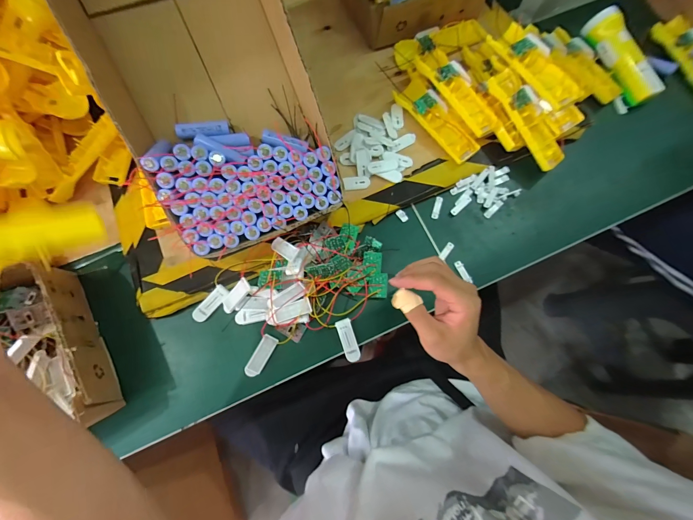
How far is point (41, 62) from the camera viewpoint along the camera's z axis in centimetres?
38.5

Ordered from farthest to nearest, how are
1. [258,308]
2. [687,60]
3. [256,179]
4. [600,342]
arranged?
1. [600,342]
2. [687,60]
3. [258,308]
4. [256,179]

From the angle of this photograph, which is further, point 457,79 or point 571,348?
point 571,348

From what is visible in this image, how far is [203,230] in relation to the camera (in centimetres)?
35.8

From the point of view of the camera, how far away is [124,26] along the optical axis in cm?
36.1

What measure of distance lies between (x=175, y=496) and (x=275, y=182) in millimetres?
804

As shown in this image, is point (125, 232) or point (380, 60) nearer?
point (125, 232)

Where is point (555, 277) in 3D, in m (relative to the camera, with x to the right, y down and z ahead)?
(0.765, 0.065, 1.073)

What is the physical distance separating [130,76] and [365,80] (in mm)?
349

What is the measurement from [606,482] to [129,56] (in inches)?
27.81

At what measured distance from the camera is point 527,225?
45.5 centimetres

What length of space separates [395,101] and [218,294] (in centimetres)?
41.3

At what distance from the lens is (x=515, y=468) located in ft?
1.053

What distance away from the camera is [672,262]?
2.124ft

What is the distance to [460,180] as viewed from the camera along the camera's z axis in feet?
1.505

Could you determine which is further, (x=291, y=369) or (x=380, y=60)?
(x=380, y=60)

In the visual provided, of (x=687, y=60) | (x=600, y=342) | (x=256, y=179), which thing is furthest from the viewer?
(x=600, y=342)

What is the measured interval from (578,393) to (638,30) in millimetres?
1173

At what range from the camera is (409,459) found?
417 millimetres

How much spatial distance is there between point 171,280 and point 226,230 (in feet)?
0.447

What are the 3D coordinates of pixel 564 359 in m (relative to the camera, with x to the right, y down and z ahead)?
(0.874, 0.398, 1.177)

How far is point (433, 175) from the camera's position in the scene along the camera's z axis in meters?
0.455

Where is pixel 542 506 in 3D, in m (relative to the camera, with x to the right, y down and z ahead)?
(0.177, 0.222, 0.264)
